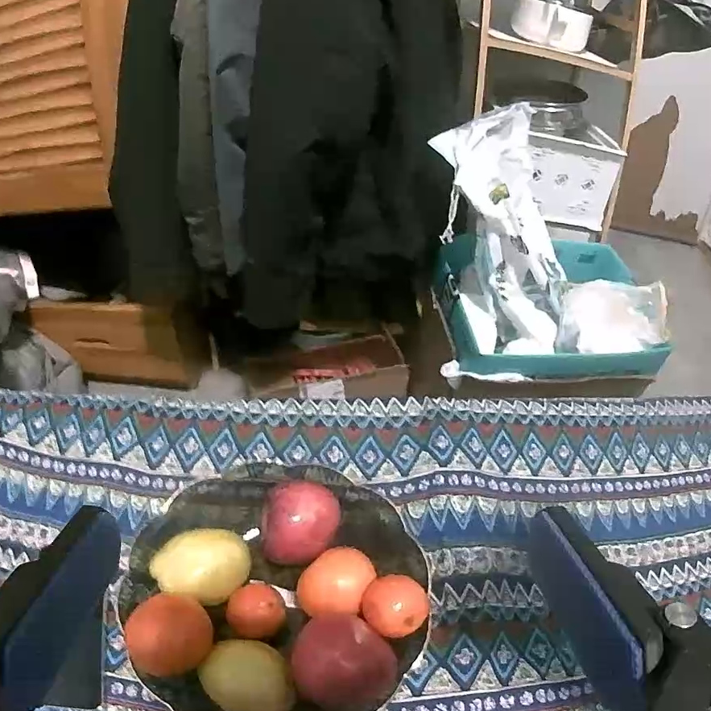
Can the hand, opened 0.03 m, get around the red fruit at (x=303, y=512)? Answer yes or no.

No.

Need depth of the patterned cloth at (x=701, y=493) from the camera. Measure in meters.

0.436 m from the camera.

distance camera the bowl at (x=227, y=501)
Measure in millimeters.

Looks like 416 mm.

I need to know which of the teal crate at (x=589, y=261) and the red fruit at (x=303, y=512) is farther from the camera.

The teal crate is further.

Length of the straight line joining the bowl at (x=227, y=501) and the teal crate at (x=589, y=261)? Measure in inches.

The distance is about 29.5 in.

